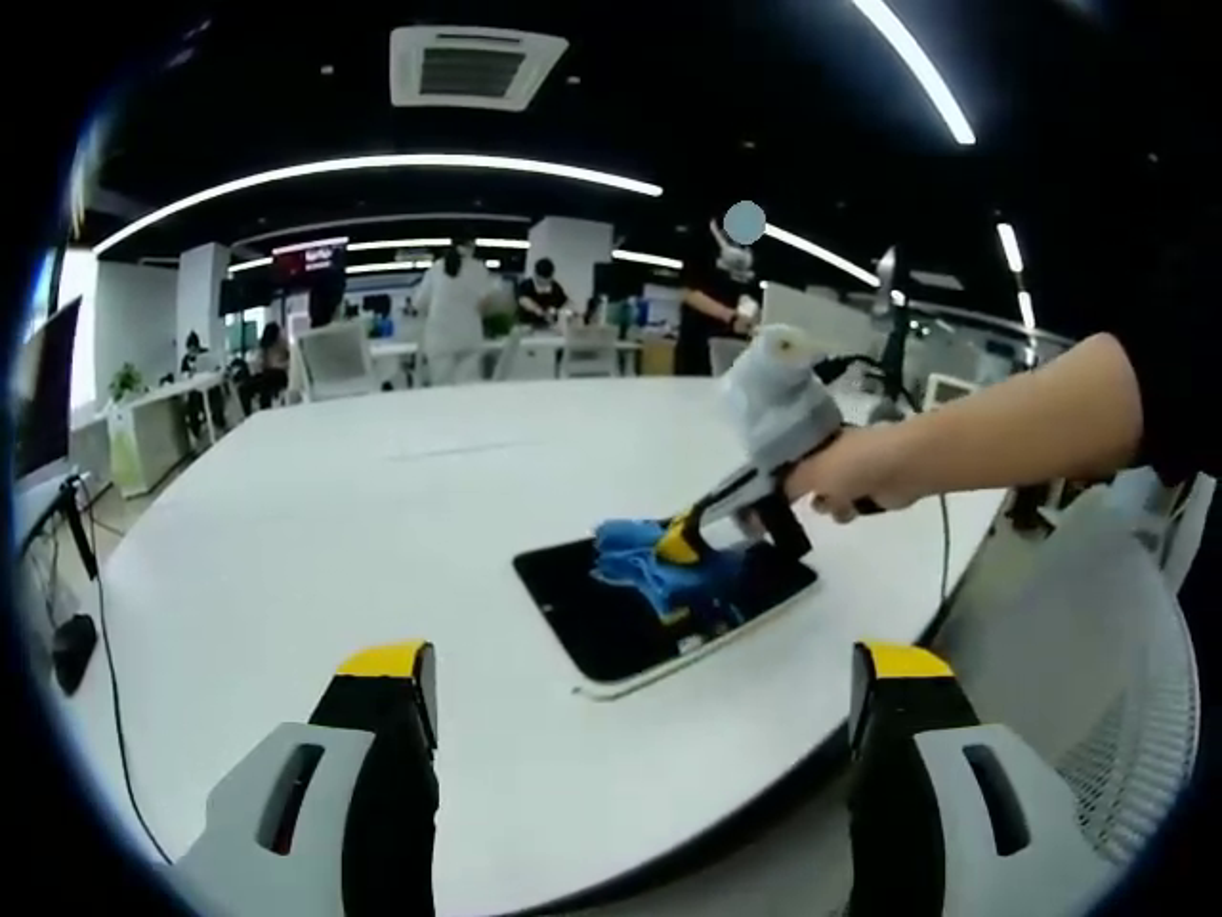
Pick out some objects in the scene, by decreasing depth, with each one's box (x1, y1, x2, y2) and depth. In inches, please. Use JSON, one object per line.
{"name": "white mesh chair", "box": [559, 327, 619, 378], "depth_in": 136.4}
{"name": "white mesh chair", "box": [708, 338, 748, 376], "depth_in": 65.6}
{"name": "white mesh chair", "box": [296, 323, 378, 401], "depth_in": 64.1}
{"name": "blue cloth", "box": [592, 520, 743, 623], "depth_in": 12.9}

